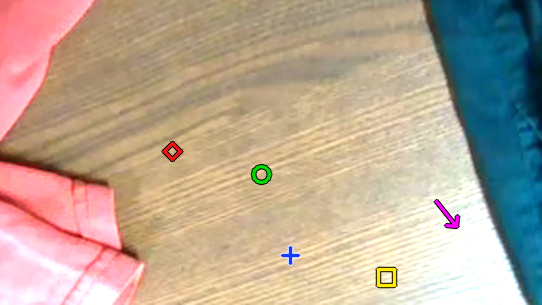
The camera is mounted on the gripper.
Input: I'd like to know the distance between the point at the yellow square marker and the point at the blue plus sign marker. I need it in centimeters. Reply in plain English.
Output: Looks like 4.5cm.
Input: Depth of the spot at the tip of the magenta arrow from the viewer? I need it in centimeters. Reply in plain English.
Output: Its depth is about 28.1cm.
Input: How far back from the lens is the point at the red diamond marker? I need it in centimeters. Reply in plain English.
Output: The camera is 28.4cm from the point at the red diamond marker.
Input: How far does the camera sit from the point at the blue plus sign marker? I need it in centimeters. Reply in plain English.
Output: That's 28.7cm.
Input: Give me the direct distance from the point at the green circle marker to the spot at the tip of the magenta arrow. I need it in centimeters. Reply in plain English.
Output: Straight line: 9.0cm.
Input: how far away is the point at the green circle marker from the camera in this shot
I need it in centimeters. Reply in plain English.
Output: Depth: 28.3cm.
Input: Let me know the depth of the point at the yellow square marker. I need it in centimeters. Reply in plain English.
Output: Roughly 28.5cm.
